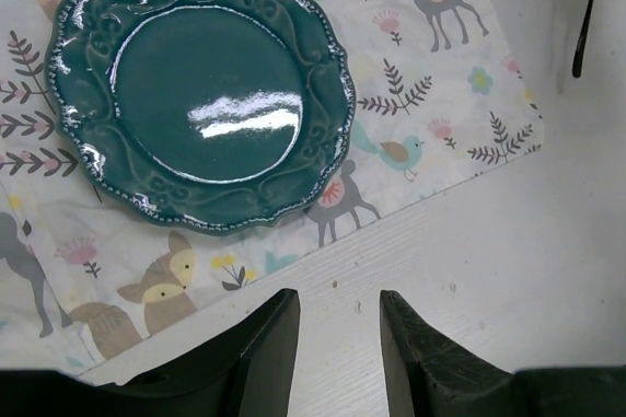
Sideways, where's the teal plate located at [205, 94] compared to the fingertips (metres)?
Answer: Left by 0.100 m.
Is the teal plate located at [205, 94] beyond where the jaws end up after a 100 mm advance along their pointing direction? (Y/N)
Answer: Y.
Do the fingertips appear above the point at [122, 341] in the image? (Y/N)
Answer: Y.
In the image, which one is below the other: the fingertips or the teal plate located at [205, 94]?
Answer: The fingertips.
